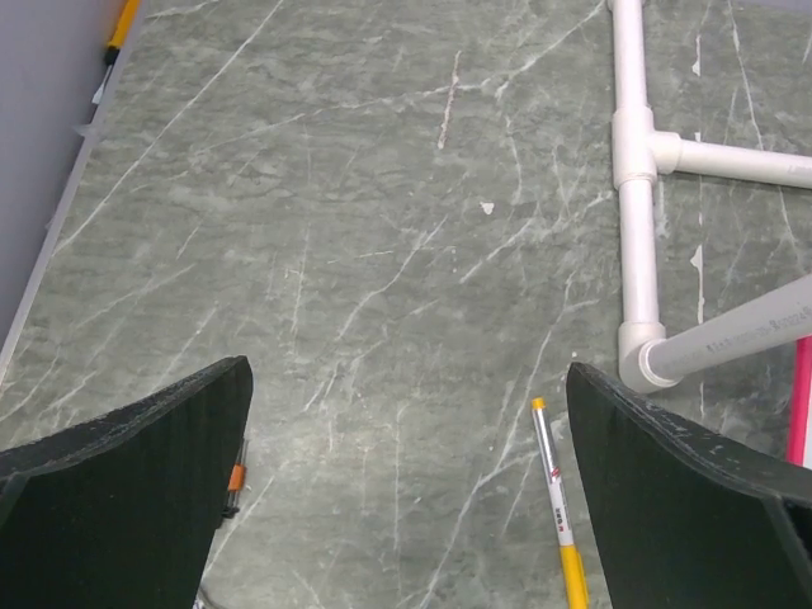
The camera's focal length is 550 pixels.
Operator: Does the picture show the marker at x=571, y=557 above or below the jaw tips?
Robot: below
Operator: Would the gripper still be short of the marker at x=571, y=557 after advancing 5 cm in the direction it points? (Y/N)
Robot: N
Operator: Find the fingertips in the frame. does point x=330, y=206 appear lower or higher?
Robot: higher
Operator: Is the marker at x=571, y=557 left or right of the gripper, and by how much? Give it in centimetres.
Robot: right: 10.0
